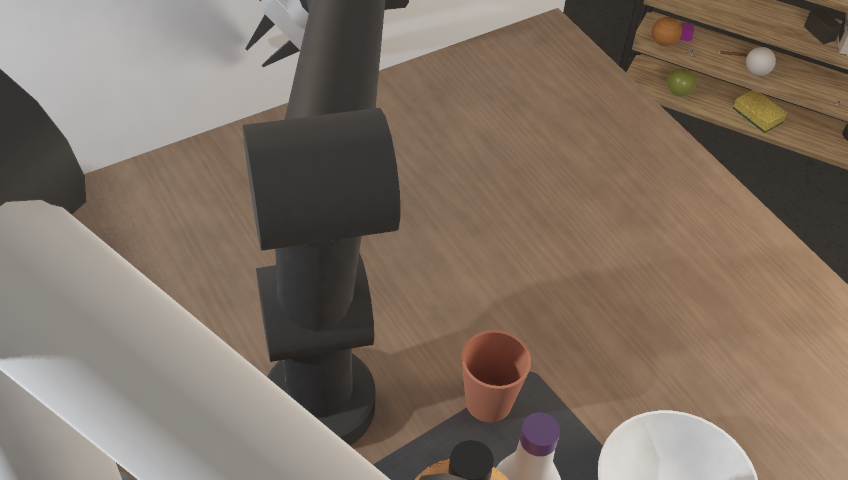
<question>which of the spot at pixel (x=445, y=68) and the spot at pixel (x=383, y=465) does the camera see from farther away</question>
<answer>The spot at pixel (x=445, y=68)</answer>
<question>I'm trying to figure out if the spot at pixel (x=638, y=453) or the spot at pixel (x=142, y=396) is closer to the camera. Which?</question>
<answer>The spot at pixel (x=142, y=396)</answer>
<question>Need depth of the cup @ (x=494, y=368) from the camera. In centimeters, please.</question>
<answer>110.8 cm</answer>
